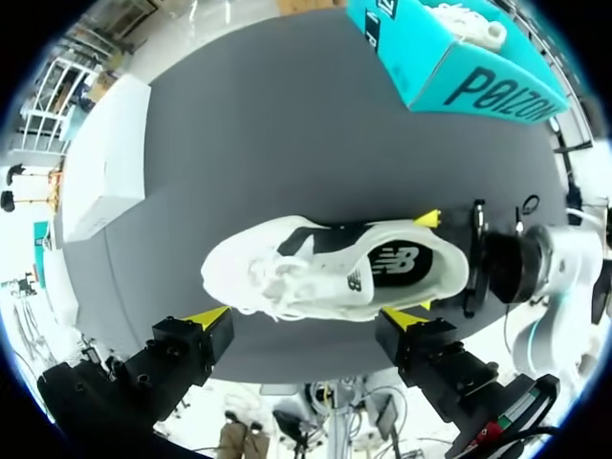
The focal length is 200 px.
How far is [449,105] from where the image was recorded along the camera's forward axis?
0.193 m

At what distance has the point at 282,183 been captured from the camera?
25.6 cm

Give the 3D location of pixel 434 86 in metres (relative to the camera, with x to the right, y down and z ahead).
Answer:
(0.152, -0.176, 0.154)

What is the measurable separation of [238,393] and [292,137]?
1797 millimetres

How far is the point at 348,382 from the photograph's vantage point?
899 mm

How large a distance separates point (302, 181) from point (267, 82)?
177 millimetres

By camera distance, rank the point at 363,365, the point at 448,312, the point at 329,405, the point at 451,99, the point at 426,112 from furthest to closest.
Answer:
the point at 329,405 > the point at 363,365 > the point at 448,312 > the point at 426,112 > the point at 451,99

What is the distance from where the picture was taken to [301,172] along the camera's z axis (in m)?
0.252

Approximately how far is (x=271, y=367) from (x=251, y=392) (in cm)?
139.9

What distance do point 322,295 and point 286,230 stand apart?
0.265 feet

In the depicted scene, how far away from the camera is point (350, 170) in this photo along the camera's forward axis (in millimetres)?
245

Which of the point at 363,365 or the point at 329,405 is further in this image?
the point at 329,405

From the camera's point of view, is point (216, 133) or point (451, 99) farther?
point (216, 133)

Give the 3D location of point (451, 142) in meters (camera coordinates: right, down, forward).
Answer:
(0.218, -0.138, 0.222)

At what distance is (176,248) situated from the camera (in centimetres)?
28.4

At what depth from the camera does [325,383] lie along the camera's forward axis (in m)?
0.884

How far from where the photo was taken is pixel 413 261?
208 millimetres

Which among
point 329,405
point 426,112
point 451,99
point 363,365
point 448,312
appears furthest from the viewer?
point 329,405

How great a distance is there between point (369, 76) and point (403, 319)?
1.053 ft

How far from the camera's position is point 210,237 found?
27.4 cm

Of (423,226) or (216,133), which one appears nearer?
(423,226)

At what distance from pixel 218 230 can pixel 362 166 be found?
0.217 meters

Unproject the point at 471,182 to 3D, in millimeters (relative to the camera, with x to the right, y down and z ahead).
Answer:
(251, -80, 223)
